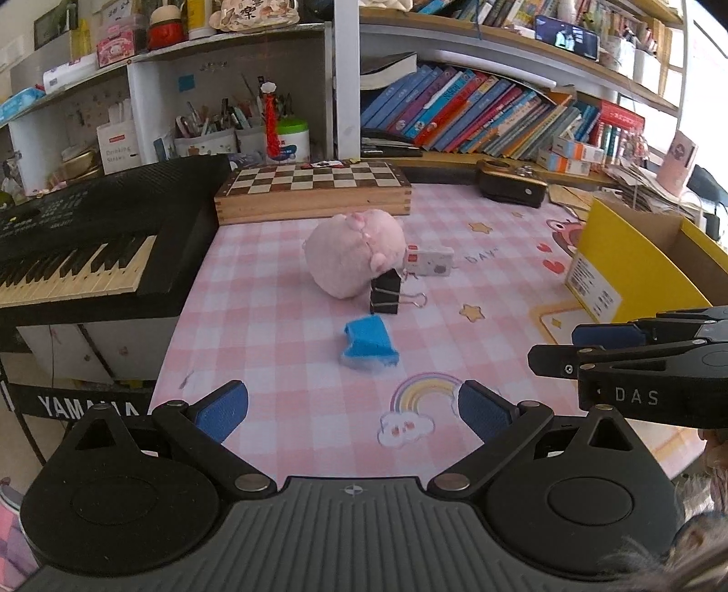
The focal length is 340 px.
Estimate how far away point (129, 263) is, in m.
0.376
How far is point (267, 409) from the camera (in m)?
0.243
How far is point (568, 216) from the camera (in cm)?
54.3
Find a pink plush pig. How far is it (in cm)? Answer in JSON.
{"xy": [354, 255], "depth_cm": 27.9}
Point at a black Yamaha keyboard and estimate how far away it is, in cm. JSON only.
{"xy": [91, 246], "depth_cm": 41.1}
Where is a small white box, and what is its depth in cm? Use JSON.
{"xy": [430, 261], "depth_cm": 36.5}
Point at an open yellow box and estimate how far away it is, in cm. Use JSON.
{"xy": [633, 269], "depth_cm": 25.0}
